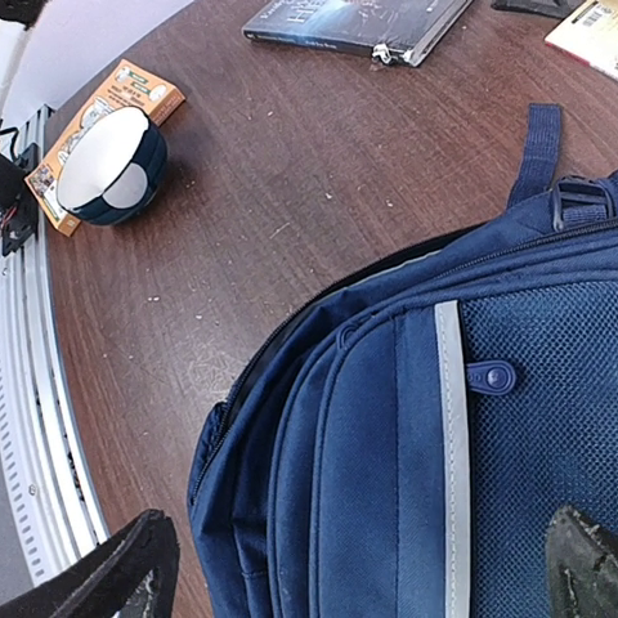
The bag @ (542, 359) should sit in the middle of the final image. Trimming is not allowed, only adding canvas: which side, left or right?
right
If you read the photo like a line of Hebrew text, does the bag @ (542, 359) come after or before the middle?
before
